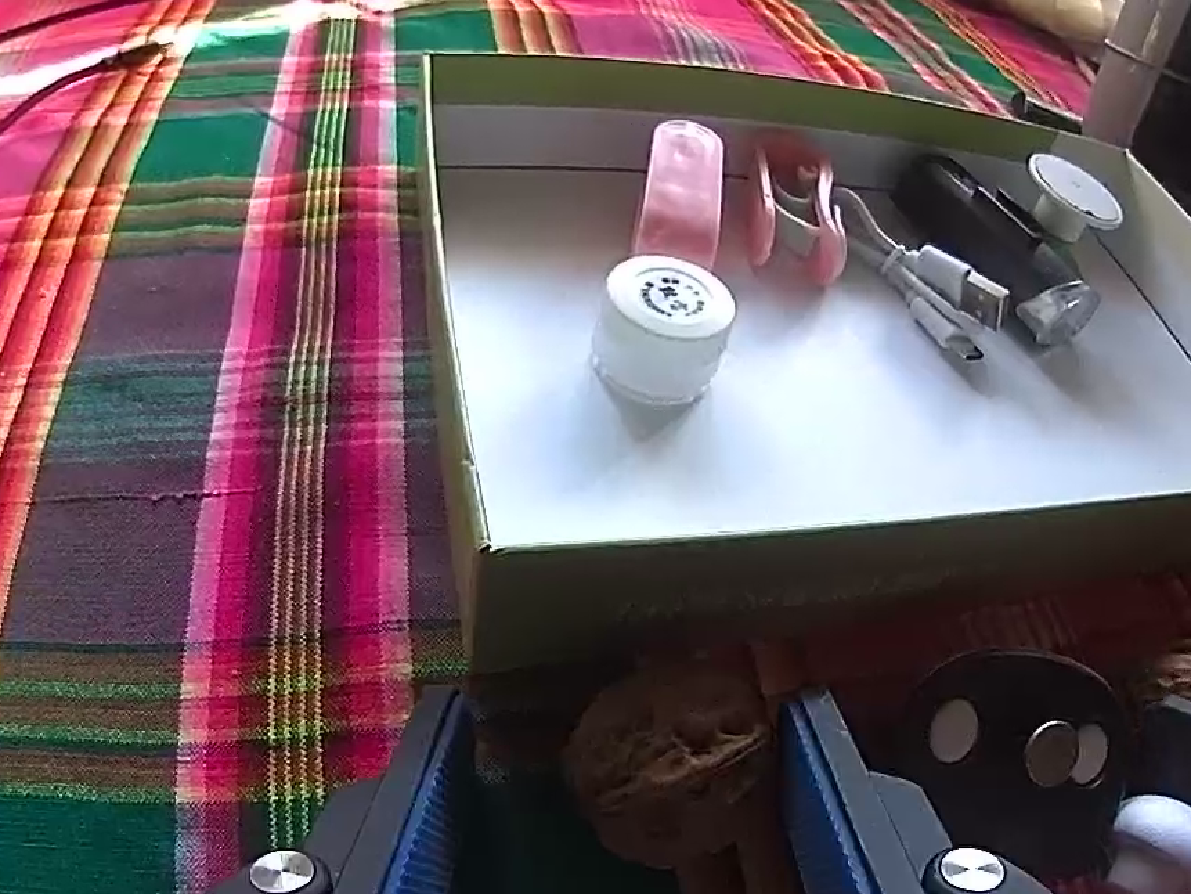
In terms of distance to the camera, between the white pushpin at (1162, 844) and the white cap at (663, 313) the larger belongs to the white cap.
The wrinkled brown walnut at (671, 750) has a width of 29 mm.
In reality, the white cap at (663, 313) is 25 mm wide.
